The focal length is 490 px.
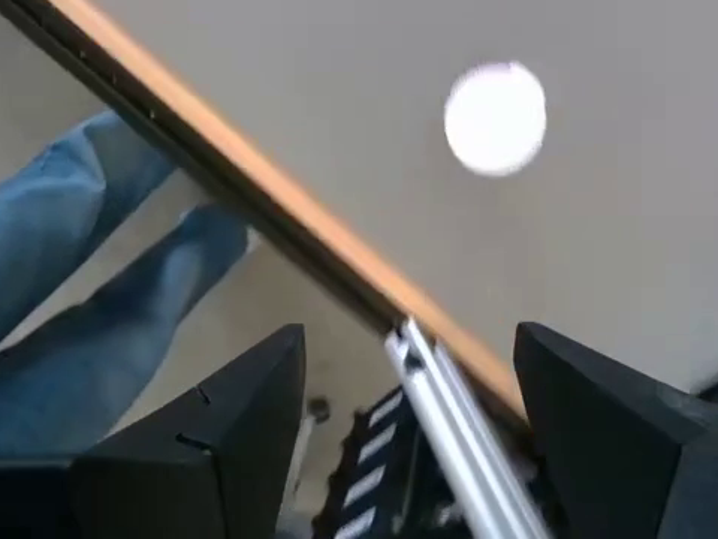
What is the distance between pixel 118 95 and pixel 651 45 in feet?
0.666

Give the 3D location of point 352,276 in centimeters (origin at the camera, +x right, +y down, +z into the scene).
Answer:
(-0.3, 0.3, 22.1)

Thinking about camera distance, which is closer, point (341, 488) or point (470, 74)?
point (470, 74)

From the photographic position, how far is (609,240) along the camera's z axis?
186mm

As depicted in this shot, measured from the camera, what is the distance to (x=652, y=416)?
63 mm

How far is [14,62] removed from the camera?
1030 millimetres

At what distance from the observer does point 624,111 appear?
0.166m

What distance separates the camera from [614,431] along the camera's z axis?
0.227ft

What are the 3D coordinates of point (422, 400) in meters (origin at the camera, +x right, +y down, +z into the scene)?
(0.029, 0.060, 0.222)

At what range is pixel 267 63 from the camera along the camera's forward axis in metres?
0.188

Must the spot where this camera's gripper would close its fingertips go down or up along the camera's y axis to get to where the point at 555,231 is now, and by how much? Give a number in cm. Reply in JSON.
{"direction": "up", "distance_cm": 3.4}

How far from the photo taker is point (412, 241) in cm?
20.5

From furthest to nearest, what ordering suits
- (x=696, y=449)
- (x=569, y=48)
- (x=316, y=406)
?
1. (x=316, y=406)
2. (x=569, y=48)
3. (x=696, y=449)

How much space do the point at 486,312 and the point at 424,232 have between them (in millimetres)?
45

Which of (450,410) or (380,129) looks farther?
(450,410)

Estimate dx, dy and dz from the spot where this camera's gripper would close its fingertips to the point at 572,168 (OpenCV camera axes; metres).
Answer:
(0.064, -0.056, 0.069)

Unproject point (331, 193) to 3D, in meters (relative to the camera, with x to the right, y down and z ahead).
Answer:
(-0.011, -0.031, 0.204)

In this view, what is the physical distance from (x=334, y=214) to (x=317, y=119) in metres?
0.040

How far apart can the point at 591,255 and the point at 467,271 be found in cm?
4.9

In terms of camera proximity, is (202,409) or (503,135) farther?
(503,135)

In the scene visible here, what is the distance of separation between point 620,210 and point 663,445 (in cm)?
14.2

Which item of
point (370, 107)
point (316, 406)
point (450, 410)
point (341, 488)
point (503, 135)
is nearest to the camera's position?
point (503, 135)

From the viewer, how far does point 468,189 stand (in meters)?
0.190

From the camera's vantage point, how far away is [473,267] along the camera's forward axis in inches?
8.01

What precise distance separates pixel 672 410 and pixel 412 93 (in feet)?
0.475

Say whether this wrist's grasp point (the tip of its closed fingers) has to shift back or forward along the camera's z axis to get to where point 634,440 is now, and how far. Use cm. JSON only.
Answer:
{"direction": "back", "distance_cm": 4.4}

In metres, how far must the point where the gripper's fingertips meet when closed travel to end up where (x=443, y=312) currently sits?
0.110
